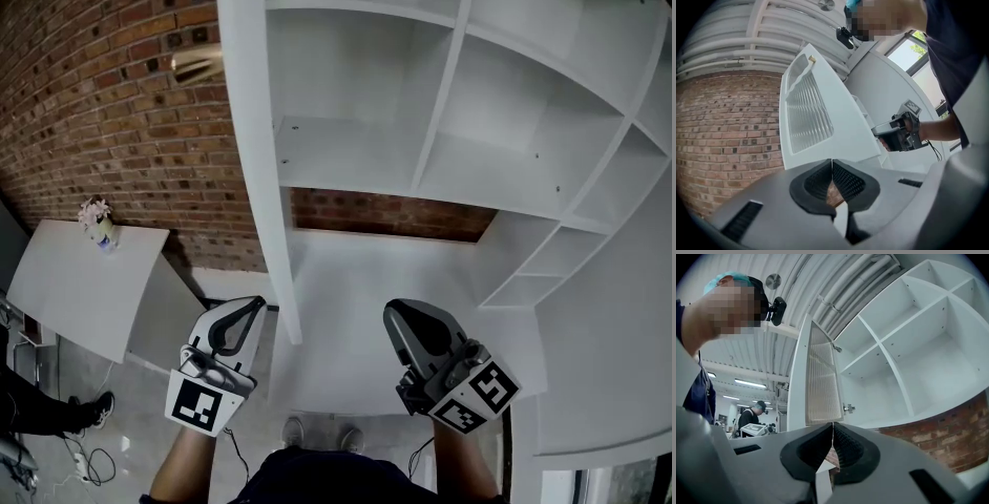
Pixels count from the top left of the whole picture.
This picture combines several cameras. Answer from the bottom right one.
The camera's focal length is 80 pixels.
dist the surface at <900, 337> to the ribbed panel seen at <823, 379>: 15.2 inches
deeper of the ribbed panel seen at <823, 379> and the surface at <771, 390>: the surface at <771, 390>
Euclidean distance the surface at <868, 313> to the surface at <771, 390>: 184.2 inches
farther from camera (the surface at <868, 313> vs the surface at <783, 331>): the surface at <783, 331>
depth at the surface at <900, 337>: 10.6 inches
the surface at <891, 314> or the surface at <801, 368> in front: the surface at <801, 368>
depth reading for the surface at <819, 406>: 10.5 inches
